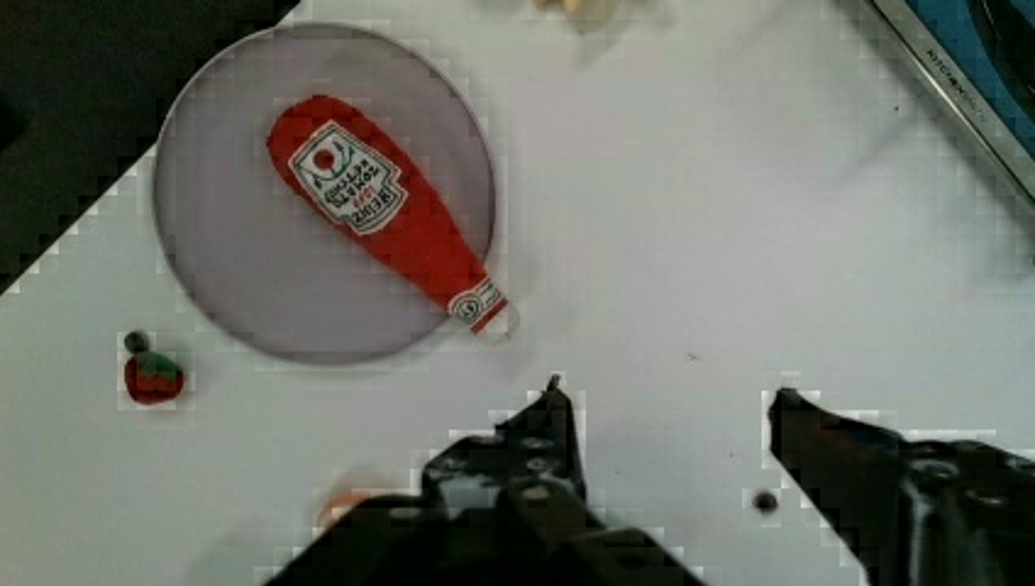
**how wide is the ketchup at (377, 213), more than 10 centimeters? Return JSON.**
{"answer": false}

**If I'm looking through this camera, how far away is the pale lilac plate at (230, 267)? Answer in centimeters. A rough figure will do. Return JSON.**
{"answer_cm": 53}

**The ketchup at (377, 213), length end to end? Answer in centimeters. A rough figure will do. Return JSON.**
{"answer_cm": 21}

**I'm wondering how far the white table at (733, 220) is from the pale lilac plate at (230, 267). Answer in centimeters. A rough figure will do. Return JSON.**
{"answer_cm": 36}

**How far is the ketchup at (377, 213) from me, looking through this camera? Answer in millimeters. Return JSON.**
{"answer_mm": 499}

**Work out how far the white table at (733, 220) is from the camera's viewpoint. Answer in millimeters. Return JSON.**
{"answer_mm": 544}

